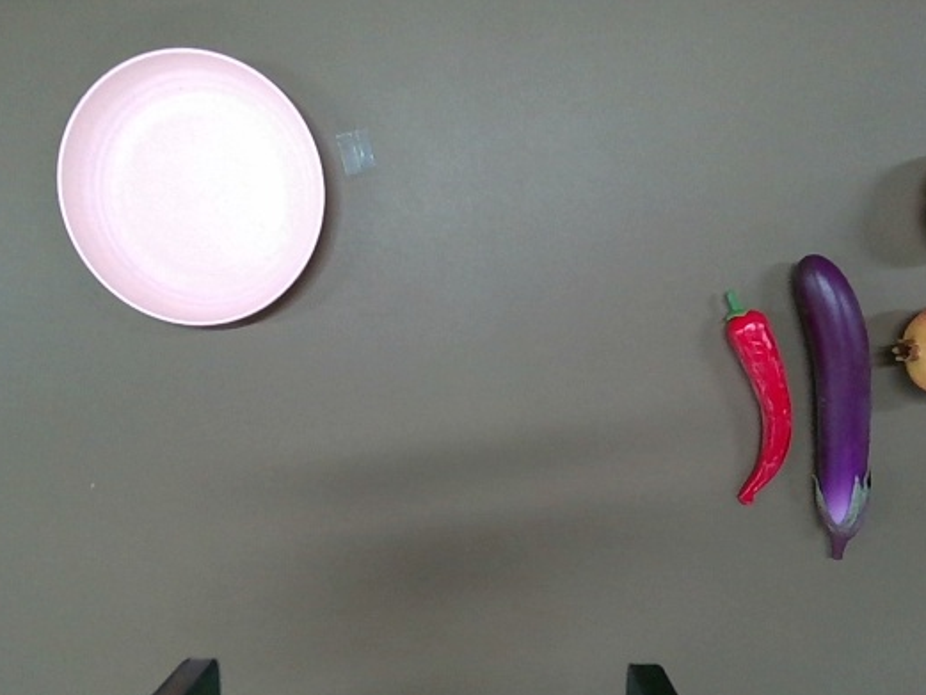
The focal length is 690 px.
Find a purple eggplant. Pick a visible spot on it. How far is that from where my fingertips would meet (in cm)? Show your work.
Where the fingertips would meet: at (426, 677), depth ≈ 16.4 cm
Purple eggplant: at (832, 324), depth ≈ 51.8 cm
Forward = object depth - fingertip depth = 51.8 - 16.4 = 35.4 cm
Right of the fingertips ≈ 28.5 cm
Down from the fingertips ≈ -13.2 cm
Straight-line distance = √(forward² + right² + down²) = √(35.4² + 28.5² + (-13.2)²) = 47.3 cm
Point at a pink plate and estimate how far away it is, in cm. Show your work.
Location: (189, 164)
Edges: (91, 87), (290, 286)
Size in the image = √((290 - 91)² + (286 - 87)²) = 281 px
Real size ≈ 19.8 cm
Distance from the camera = focal length × real size / size in the image = 690 × 19.8 / 281 = 48.6 cm
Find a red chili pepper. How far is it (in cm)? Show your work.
Location: (745, 327)
Edges: (754, 311), (767, 481)
Size in the image = √((767 - 754)² + (481 - 311)²) = 170 px
Real size ≈ 14.0 cm
Distance from the camera = focal length × real size / size in the image = 690 × 14.0 / 170 = 56.8 cm
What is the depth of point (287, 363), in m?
0.556
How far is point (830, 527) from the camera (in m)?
0.563
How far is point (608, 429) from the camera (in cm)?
56.8
